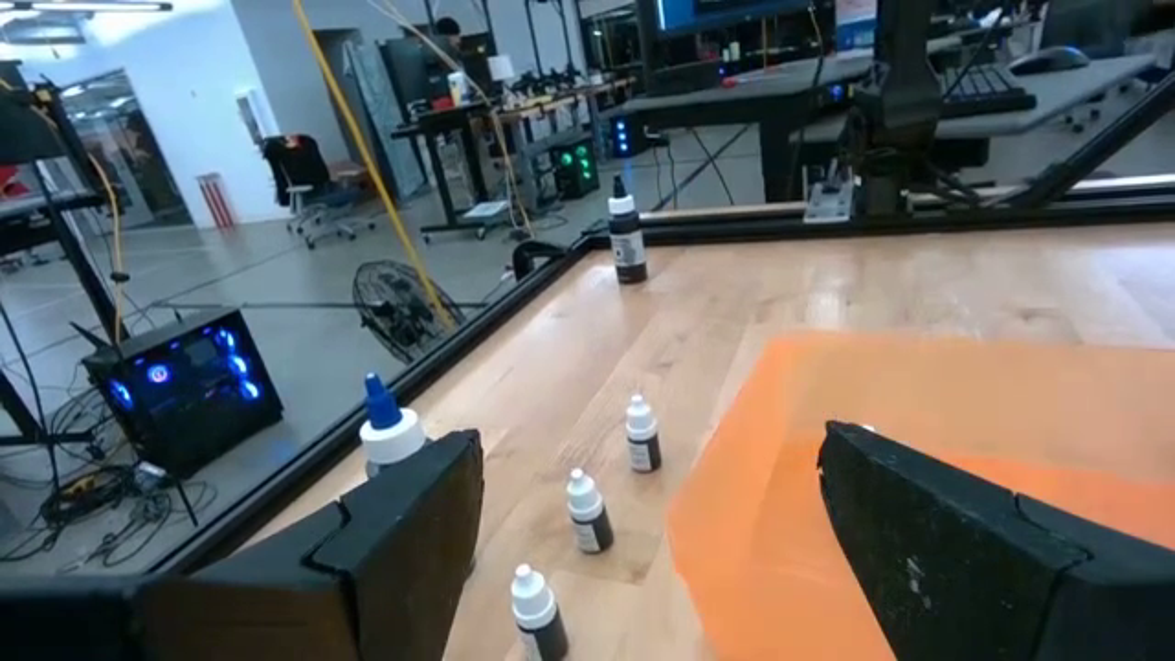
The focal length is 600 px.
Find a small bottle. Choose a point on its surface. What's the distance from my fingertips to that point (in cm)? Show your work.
Where the fingertips would meet: pixel (647, 440), depth ≈ 11.0 cm
Small bottle: pixel (584, 502), depth ≈ 29.9 cm
Forward = object depth - fingertip depth = 29.9 - 11.0 = 18.9 cm
Right of the fingertips ≈ -1.4 cm
Down from the fingertips ≈ 6.4 cm
Total distance = sqrt(forward^2 + right^2 + down^2) = sqrt(18.9^2 + (-1.4)^2 + 6.4^2) = 20.0 cm
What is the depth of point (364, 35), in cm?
472.7
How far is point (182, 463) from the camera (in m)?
2.122
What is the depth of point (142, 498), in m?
1.996
